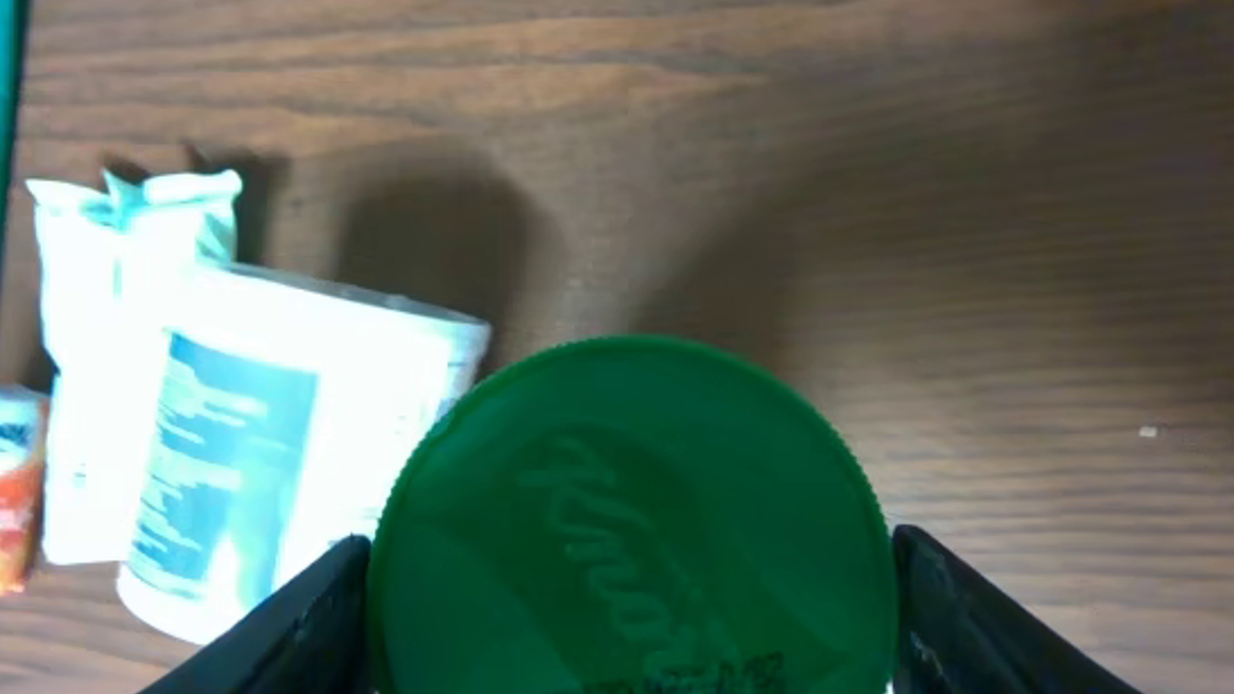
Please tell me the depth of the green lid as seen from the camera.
3.3 inches
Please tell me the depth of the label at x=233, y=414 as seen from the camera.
6.3 inches
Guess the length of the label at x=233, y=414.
2.1 inches
